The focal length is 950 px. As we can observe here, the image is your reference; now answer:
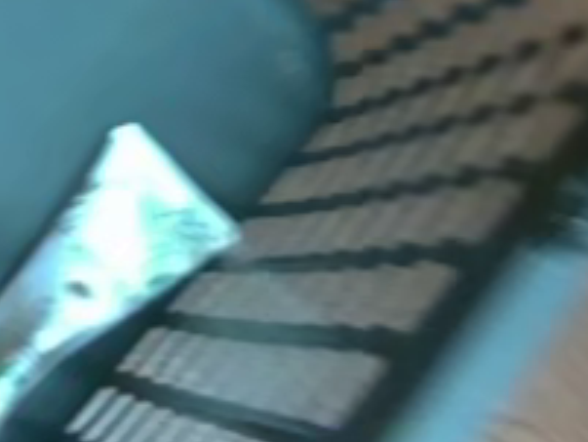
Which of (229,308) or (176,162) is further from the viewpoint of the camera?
(176,162)

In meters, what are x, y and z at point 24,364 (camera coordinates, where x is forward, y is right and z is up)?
(0.388, -0.113, -0.060)

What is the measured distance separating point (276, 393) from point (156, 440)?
0.215 feet

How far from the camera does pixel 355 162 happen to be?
16.88 inches

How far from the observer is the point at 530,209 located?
28.2 centimetres

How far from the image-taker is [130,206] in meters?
0.44

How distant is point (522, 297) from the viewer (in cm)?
26.1

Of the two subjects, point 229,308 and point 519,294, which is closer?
point 519,294

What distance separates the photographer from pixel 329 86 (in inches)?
20.12

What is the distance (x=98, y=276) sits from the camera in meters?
0.41

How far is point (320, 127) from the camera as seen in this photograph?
1.662 feet

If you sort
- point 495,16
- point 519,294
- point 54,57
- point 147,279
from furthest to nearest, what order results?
point 54,57 → point 147,279 → point 495,16 → point 519,294

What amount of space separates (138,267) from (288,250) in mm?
73

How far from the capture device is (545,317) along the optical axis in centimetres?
26.2

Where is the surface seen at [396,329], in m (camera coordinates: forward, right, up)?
(0.285, 0.029, -0.032)

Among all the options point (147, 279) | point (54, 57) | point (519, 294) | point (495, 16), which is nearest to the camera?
point (519, 294)

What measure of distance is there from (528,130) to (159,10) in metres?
0.24

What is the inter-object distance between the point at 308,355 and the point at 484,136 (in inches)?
3.99

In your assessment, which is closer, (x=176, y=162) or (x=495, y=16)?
(x=495, y=16)

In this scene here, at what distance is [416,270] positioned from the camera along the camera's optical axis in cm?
30.3

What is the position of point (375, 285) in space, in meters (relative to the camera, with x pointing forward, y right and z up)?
(0.319, 0.026, -0.021)

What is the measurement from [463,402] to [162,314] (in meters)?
0.23

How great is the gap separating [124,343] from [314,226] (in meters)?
0.12
